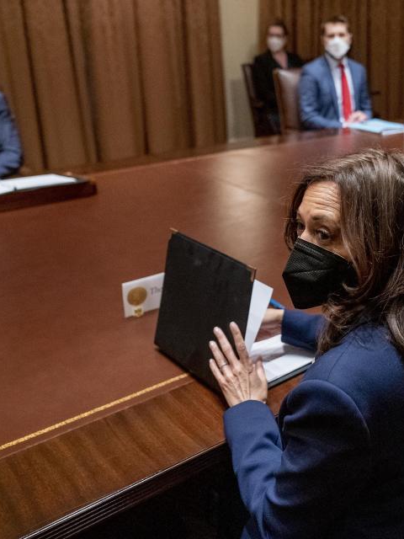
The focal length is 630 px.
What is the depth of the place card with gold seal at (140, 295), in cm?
127.6
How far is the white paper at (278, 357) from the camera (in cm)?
114.5
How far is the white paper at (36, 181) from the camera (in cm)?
203.5
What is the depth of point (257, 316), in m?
1.07
